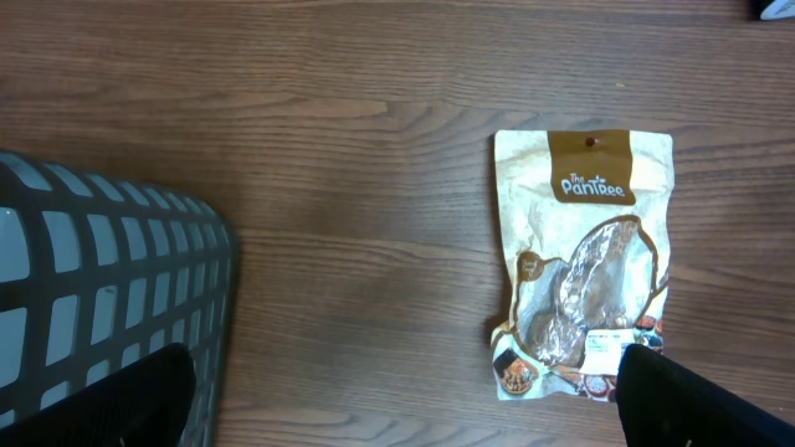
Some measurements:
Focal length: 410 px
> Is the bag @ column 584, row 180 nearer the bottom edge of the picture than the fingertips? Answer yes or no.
No.
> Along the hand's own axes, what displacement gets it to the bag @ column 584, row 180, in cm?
Right by 14.9 centimetres, down by 3.8 centimetres, forward by 23.5 centimetres.
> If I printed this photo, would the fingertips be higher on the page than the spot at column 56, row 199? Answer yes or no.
No.
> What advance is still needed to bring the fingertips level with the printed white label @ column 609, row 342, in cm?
18.1 centimetres.
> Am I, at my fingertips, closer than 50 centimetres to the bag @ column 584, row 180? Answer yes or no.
Yes.
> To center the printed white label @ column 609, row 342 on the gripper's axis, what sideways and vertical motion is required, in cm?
Right by 17.1 centimetres, down by 15.7 centimetres.
